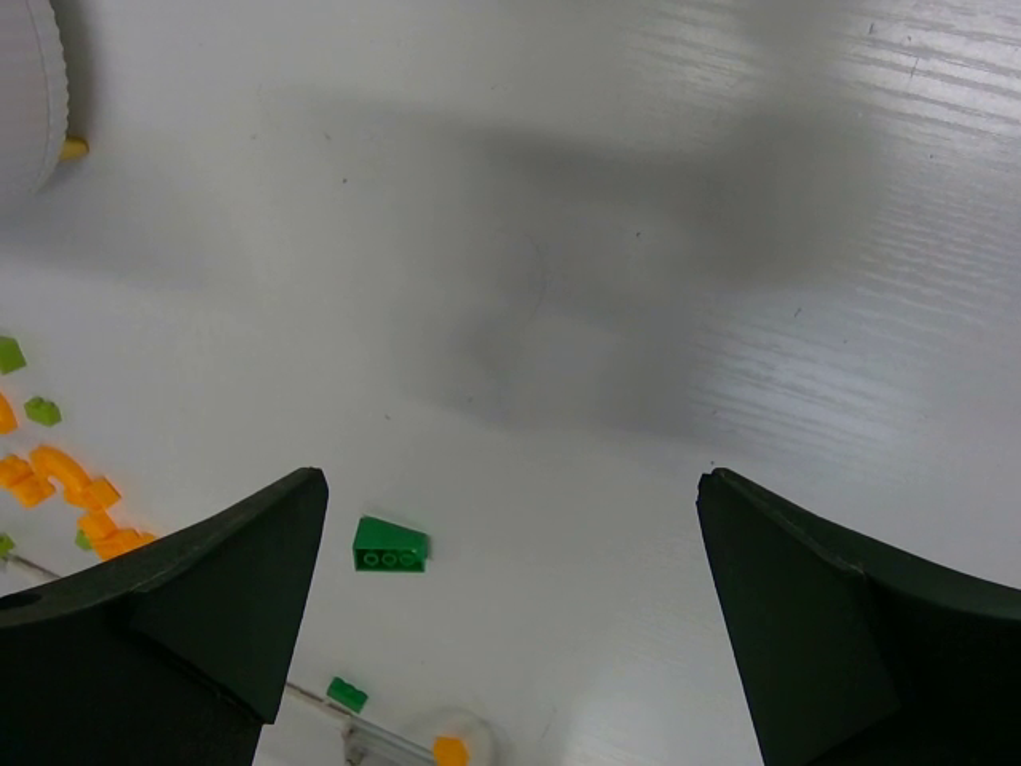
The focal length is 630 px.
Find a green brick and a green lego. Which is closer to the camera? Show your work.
Green brick: pixel (11, 359), depth ≈ 32.5 cm
Green lego: pixel (385, 546), depth ≈ 28.0 cm
Depths: 28.0 < 32.5
Answer: green lego
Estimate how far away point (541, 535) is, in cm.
26.1
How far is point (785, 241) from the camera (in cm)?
17.5
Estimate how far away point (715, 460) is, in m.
0.216
